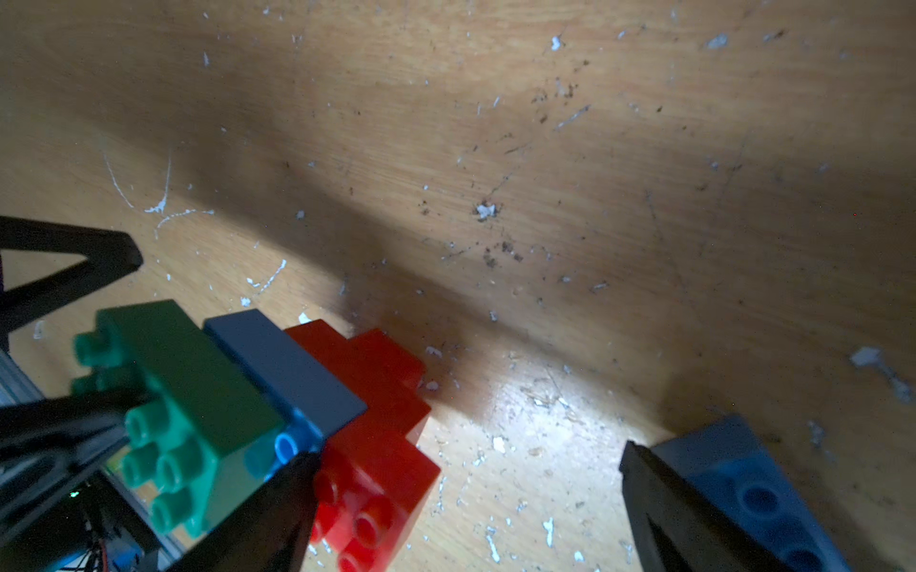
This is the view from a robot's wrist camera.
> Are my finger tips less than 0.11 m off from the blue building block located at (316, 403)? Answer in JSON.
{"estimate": true}
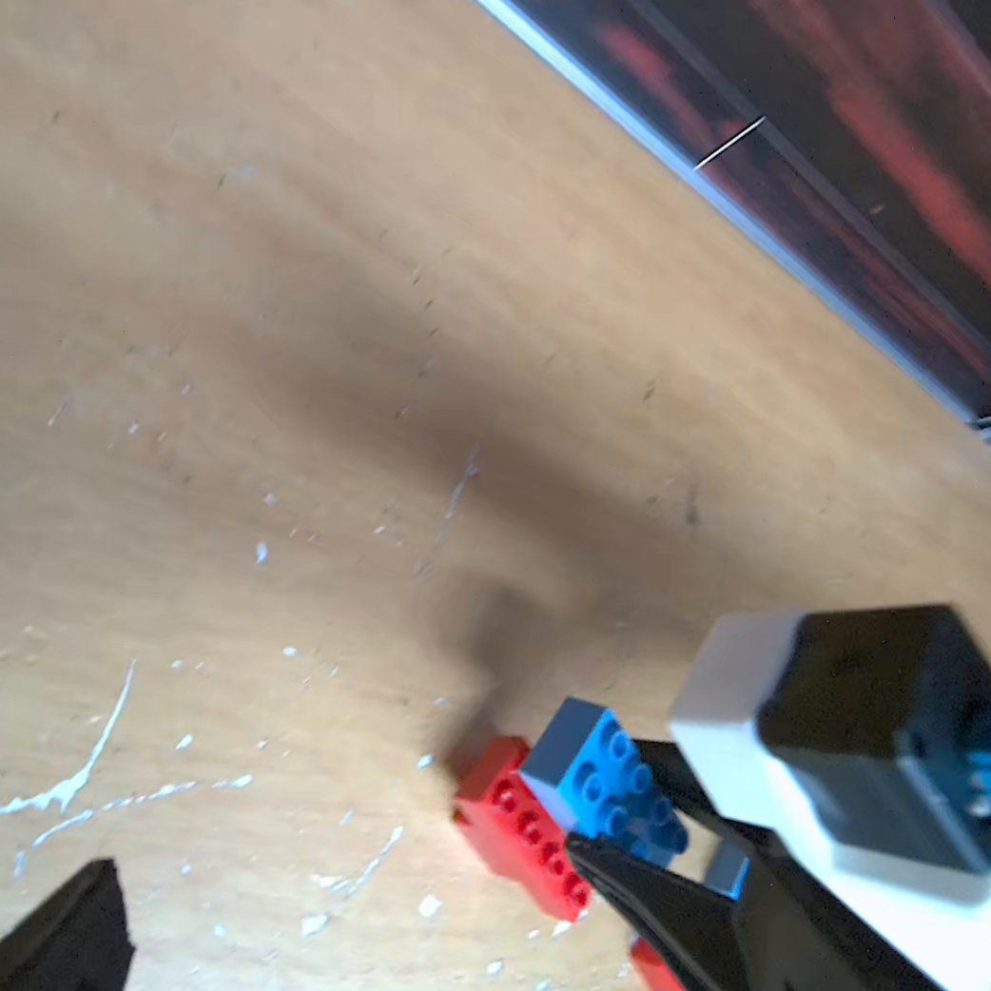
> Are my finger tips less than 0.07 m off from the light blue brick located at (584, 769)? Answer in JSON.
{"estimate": false}
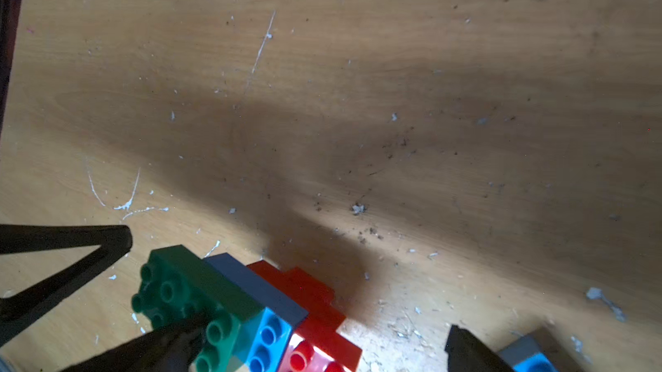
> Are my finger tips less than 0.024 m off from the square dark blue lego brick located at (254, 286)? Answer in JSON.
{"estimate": false}
